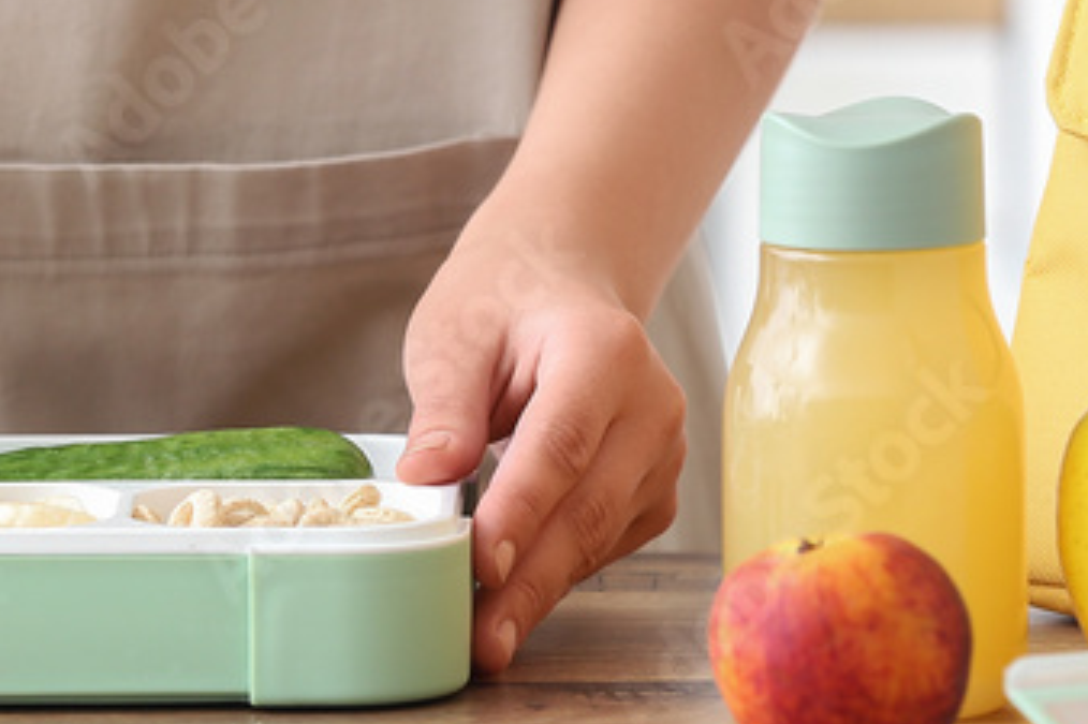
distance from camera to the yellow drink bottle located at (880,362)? 1.179 meters
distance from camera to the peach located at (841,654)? 1.108 meters
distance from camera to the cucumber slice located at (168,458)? 1.286 meters
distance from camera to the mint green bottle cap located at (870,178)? 1.174 meters
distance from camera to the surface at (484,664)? 1.222 meters
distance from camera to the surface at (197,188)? 1.453 meters
